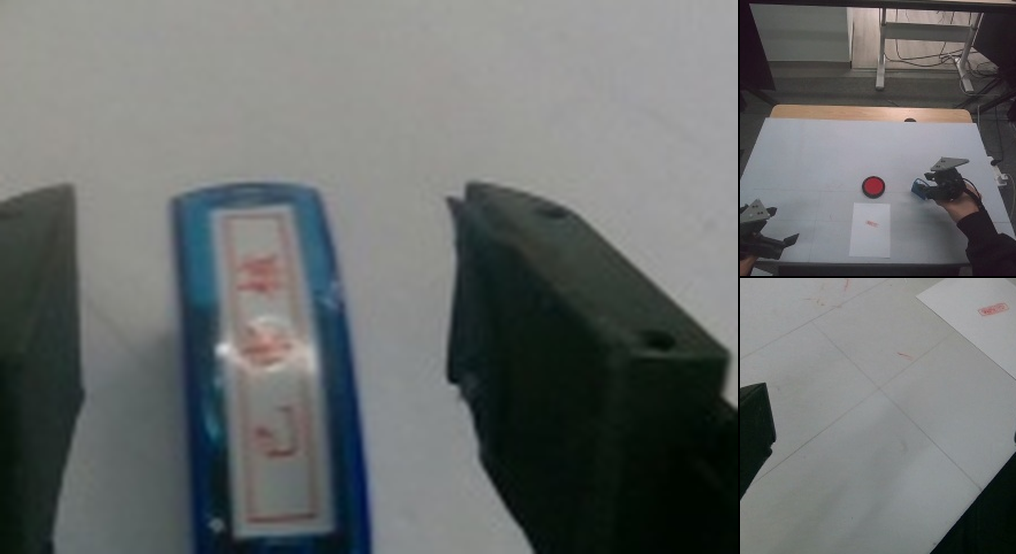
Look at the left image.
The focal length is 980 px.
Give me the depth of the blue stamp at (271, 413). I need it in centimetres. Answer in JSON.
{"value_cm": 10.7}

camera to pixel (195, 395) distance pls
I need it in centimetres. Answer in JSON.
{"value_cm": 10.9}

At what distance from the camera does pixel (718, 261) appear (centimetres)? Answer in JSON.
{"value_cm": 19.5}

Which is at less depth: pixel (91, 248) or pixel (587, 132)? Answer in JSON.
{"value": "pixel (91, 248)"}

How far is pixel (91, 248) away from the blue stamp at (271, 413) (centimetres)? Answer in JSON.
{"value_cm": 7.8}

